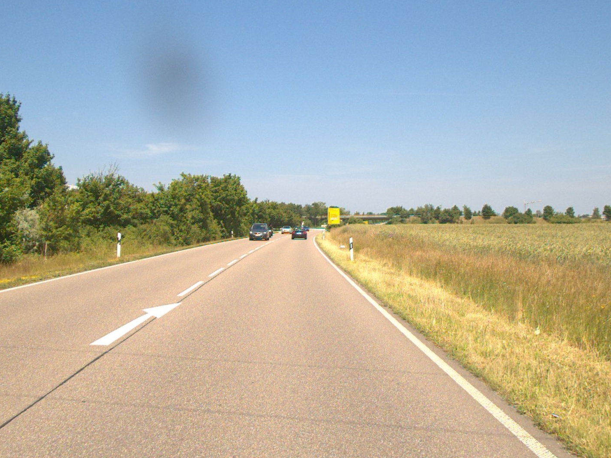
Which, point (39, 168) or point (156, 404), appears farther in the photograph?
point (39, 168)

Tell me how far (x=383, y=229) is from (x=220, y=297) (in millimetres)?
43039

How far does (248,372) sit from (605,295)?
6980 mm

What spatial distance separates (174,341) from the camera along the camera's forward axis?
9.13 m

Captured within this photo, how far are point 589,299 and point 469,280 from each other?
6.11m

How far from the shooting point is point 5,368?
290 inches

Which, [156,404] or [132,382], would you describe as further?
[132,382]

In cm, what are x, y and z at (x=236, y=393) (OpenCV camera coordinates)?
(-62, 143, 635)

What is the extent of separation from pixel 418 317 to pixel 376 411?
18.7 ft

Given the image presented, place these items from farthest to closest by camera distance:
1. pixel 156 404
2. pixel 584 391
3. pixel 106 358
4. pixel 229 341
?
pixel 229 341, pixel 106 358, pixel 584 391, pixel 156 404

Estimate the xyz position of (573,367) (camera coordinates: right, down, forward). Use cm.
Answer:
(301, 149, 787)

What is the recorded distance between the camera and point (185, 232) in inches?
2145

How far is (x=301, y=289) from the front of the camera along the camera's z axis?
17072 mm

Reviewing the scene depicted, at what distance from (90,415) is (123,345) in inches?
129

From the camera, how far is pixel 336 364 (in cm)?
777

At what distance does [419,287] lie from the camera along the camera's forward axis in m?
18.2

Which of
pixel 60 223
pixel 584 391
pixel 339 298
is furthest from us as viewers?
pixel 60 223

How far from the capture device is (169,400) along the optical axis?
20.1ft

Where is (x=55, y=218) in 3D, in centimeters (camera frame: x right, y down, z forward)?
(-1242, -48, 3463)

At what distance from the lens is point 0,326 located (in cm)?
1014

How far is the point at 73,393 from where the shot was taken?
6.26 meters

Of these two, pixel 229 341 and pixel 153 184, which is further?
pixel 153 184

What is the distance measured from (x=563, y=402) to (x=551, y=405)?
131 mm
